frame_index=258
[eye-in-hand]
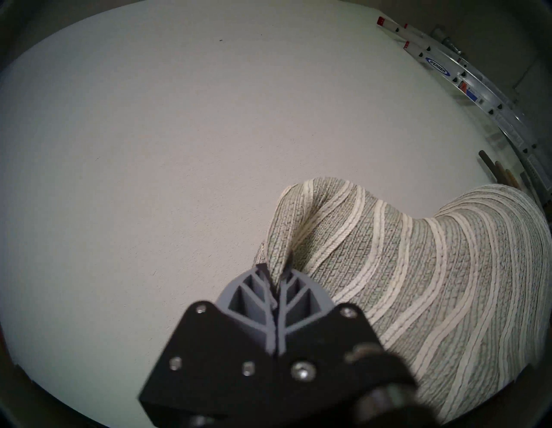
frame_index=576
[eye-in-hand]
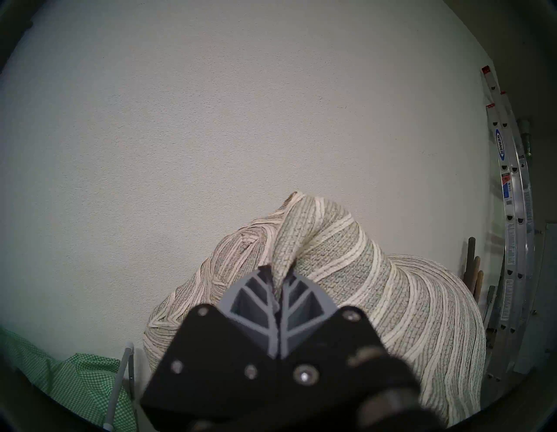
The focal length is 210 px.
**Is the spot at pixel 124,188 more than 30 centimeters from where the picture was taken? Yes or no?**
Yes

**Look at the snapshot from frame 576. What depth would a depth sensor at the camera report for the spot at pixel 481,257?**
Approximately 100.9 centimeters

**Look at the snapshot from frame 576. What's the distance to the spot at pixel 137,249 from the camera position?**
Approximately 45.1 centimeters

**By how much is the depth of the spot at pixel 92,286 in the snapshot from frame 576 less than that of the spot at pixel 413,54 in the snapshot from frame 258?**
79.7 centimeters

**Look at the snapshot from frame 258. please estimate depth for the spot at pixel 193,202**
Approximately 52.9 centimeters

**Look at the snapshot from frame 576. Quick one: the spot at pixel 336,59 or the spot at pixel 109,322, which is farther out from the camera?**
The spot at pixel 336,59

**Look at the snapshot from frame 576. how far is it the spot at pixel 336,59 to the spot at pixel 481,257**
Approximately 129.8 centimeters

